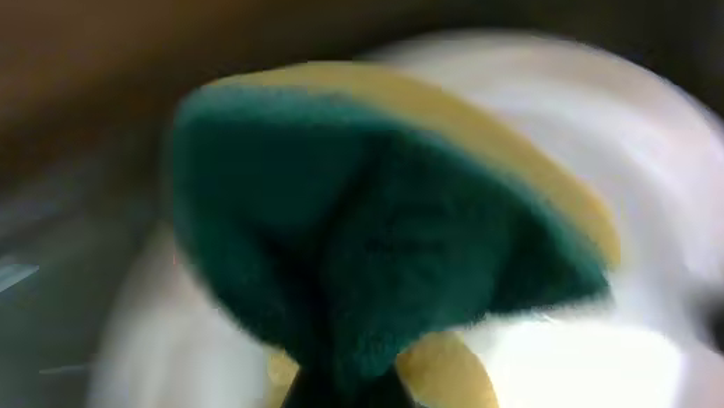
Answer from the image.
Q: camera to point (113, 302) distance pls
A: Roughly 11.3 centimetres
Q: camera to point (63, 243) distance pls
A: Roughly 10.8 centimetres
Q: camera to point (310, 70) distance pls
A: Roughly 11.2 centimetres
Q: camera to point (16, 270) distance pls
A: Roughly 10.6 centimetres
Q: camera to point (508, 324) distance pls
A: Roughly 13.4 centimetres
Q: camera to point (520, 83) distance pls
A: Roughly 12.8 centimetres
